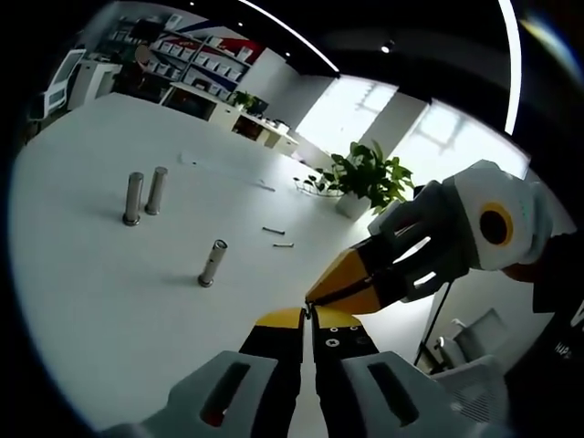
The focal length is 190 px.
Distance to the spot at pixel (332, 98) exceeds distance to the spot at pixel (417, 177) by how much, in inches? Digits only.
55.8
How far from the camera would you say the spot at pixel (245, 192) is, in inches? Digits only.
17.3
How far does the camera sit from the spot at pixel (422, 313), in inches? Digits only.
19.2
